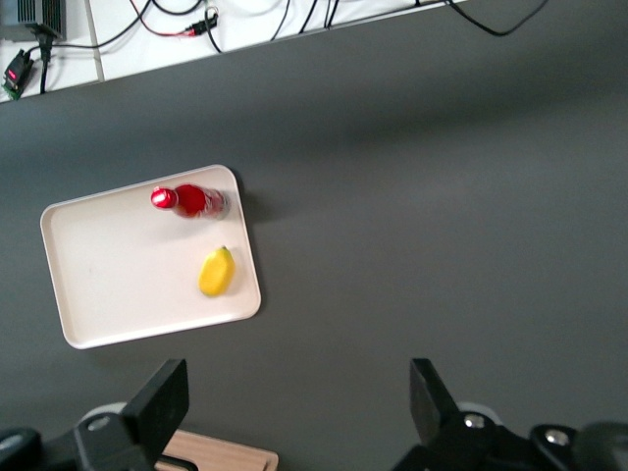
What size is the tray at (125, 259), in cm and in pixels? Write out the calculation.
True size ≈ 37.1 cm
Edges: (52, 280), (247, 238)
Size in pixels = √((247 - 52)² + (280 - 238)²) = 199 px
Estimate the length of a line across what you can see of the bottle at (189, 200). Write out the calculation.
True size ≈ 4.6 cm
Edges: (188, 217), (190, 184)
Size in pixels = √((190 - 188)² + (217 - 184)²) = 33 px
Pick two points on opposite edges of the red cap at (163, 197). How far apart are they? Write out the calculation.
True size ≈ 3.2 cm
Edges: (151, 196), (177, 200)
Size in pixels = √((177 - 151)² + (200 - 196)²) = 26 px
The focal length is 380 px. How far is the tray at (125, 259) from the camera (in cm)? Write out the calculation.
Distance = focal length × true size / size in pixels = 380 × 37.1 / 199 = 70.8 cm
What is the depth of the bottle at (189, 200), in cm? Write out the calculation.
Distance = focal length × true size / size in pixels = 380 × 4.6 / 33 = 53.0 cm
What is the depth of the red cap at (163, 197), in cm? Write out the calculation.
Distance = focal length × true size / size in pixels = 380 × 3.2 / 26 = 46.8 cm
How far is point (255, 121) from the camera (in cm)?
65.1
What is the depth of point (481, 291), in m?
0.617
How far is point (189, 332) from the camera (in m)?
0.663
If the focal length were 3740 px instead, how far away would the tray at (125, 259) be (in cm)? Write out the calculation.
Distance = focal length × true size / size in pixels = 3740 × 37.1 / 199 = 697.3 cm
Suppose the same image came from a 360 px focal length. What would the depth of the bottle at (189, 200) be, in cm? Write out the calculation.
Distance = focal length × true size / size in pixels = 360 × 4.6 / 33 = 50.2 cm
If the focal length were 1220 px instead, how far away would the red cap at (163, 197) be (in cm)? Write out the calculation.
Distance = focal length × true size / size in pixels = 1220 × 3.2 / 26 = 150.2 cm
